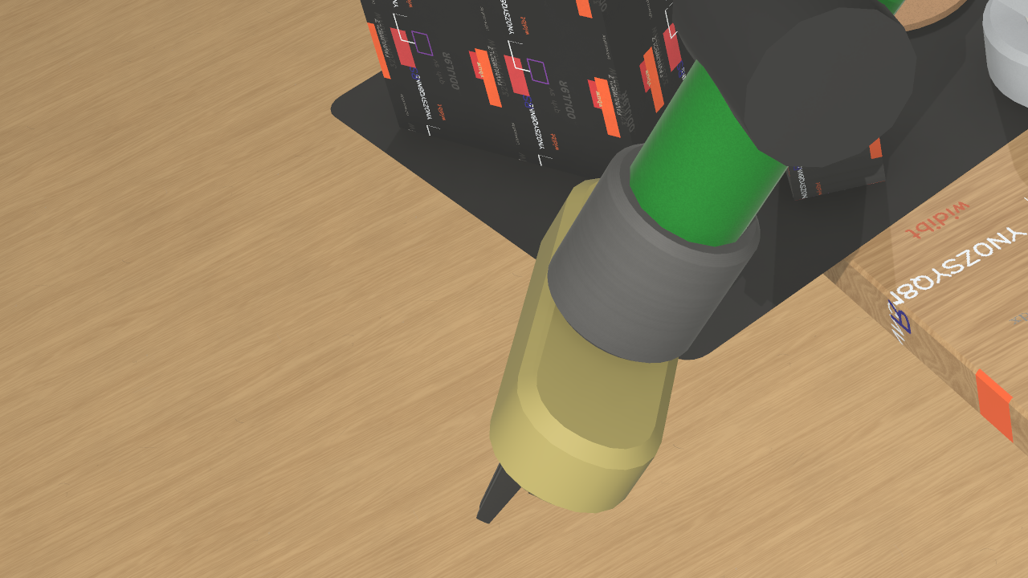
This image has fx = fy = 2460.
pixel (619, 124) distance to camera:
4 feet
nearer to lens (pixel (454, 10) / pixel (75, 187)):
pixel (454, 10)
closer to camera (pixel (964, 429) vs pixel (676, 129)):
pixel (676, 129)
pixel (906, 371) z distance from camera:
7 feet
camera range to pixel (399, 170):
8 feet
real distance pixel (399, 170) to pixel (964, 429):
2 feet
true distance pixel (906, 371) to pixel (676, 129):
5 feet
